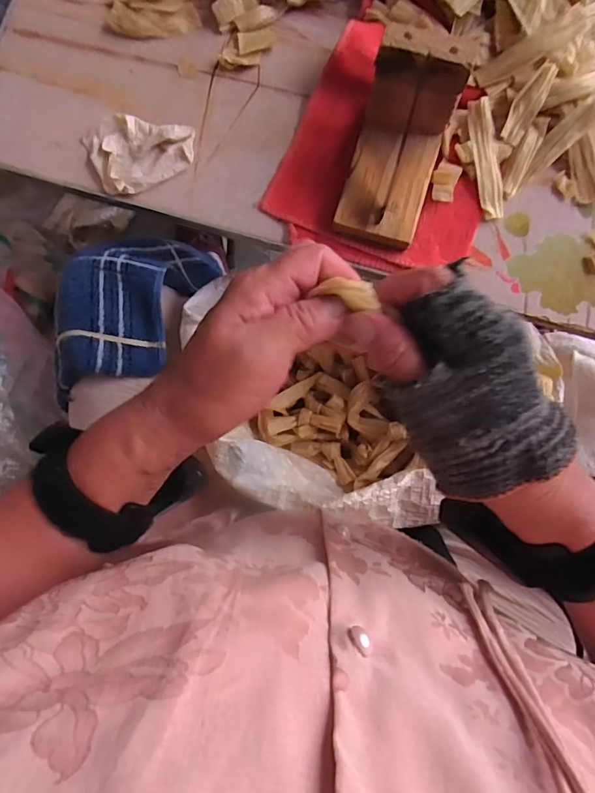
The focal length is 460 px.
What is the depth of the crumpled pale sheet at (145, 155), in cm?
36.5
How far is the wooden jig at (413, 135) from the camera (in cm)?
31.9
